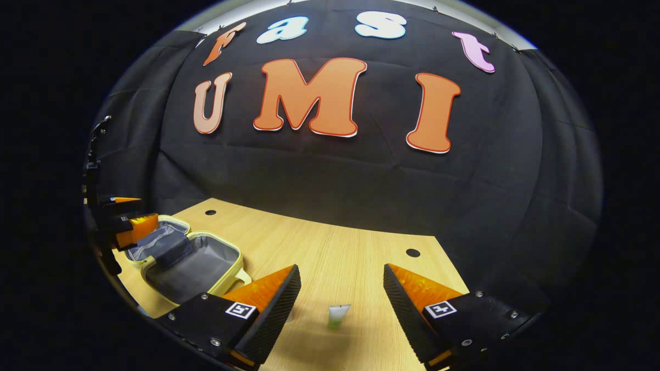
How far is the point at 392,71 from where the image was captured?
0.42m

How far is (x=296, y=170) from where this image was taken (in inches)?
24.13

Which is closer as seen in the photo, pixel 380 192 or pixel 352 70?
pixel 352 70

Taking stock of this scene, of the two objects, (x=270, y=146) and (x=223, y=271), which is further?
(x=270, y=146)

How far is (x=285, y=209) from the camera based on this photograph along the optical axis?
0.70m

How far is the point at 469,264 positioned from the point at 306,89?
3.742ft

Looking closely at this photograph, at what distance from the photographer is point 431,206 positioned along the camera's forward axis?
0.57 meters

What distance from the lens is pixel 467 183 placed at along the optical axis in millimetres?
505

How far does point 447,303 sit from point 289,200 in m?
0.65

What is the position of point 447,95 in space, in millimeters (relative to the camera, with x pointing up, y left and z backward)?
(338, -375, -411)

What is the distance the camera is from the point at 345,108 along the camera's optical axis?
49.4cm

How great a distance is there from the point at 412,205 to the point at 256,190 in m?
0.61

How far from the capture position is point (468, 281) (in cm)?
62.1

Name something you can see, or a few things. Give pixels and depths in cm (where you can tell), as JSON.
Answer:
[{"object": "bench", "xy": [338, 250], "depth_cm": 53.8}, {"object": "suitcase", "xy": [192, 264]}, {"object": "small tube", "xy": [337, 315], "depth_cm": 23.0}]

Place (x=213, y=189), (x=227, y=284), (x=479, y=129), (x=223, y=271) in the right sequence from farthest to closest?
1. (x=213, y=189)
2. (x=479, y=129)
3. (x=223, y=271)
4. (x=227, y=284)

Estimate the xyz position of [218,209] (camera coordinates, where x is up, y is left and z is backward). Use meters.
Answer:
(-0.118, 0.517, -0.695)

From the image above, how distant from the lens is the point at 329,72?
45.4 cm

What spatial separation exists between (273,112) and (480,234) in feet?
3.36
